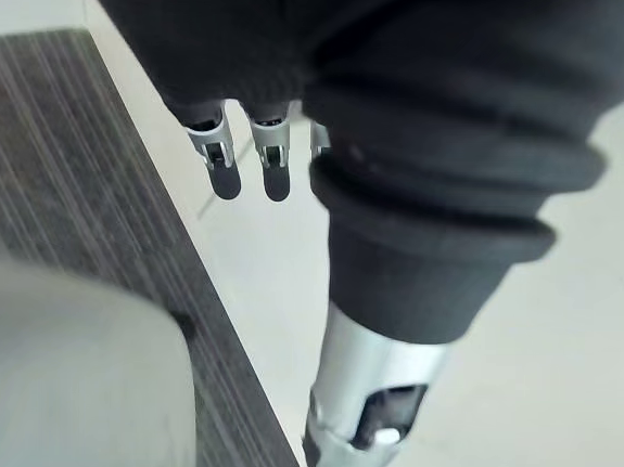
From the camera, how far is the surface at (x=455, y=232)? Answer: The camera is 2.2 in from the surface at (x=455, y=232).
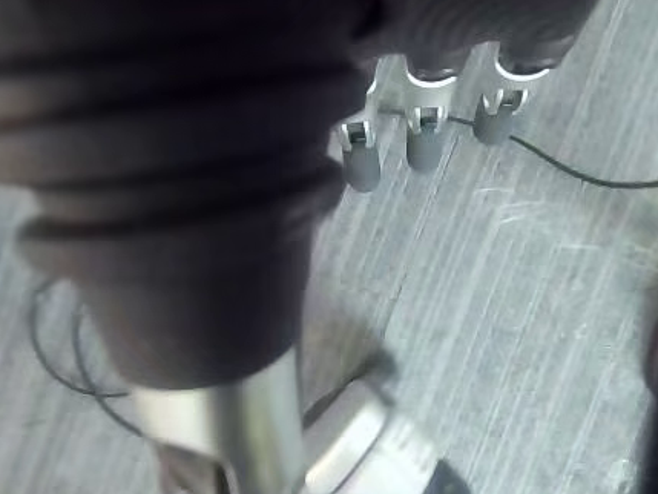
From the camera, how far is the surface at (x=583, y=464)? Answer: The camera is 22.4 in from the surface at (x=583, y=464).
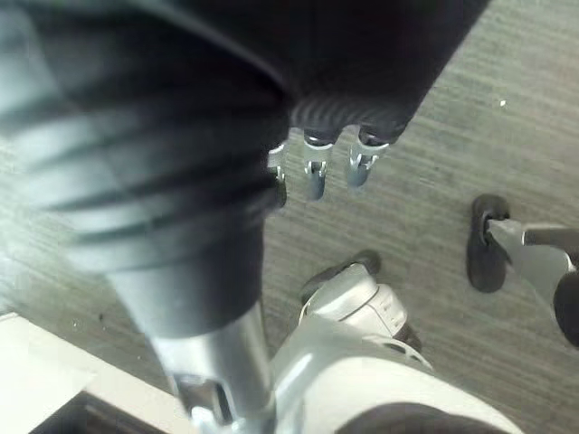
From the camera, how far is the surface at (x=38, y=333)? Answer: The camera is 26.6 in from the surface at (x=38, y=333).
